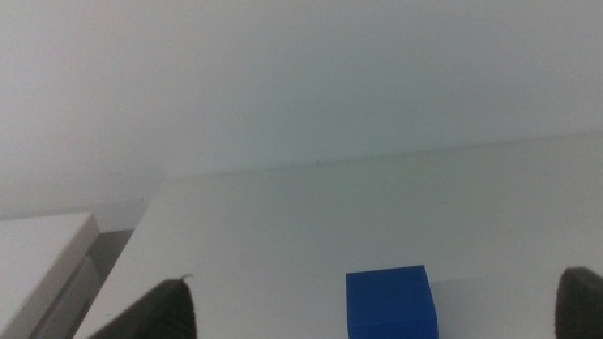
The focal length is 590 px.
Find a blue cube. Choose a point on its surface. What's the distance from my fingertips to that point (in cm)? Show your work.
Where the fingertips would meet: at (381, 310), depth ≈ 11.9 cm
Blue cube: at (392, 316), depth ≈ 32.2 cm
Forward = object depth - fingertip depth = 32.2 - 11.9 = 20.3 cm
Right of the fingertips ≈ 1.2 cm
Down from the fingertips ≈ 5.2 cm
Straight-line distance = sqrt(forward^2 + right^2 + down^2) = sqrt(20.3^2 + 1.2^2 + 5.2^2) = 21.0 cm
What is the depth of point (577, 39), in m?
0.602
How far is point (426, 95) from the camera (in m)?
0.624
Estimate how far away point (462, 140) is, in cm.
64.7
